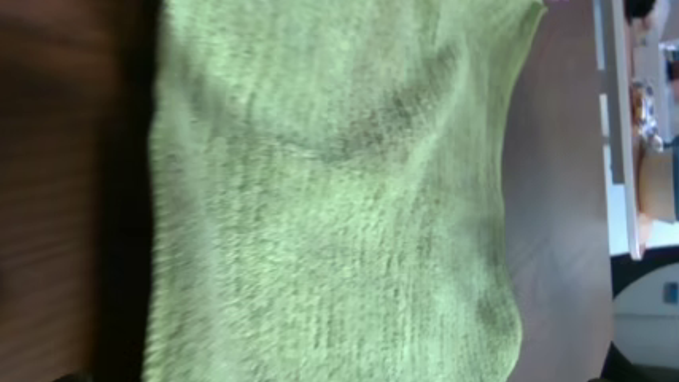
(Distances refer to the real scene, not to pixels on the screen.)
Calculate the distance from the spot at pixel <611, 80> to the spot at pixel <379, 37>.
1051mm
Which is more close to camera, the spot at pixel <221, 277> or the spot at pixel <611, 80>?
The spot at pixel <221, 277>
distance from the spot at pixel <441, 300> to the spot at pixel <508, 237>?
140mm
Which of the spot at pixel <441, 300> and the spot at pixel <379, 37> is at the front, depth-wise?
The spot at pixel <379, 37>
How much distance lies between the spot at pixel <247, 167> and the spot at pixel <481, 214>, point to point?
221mm
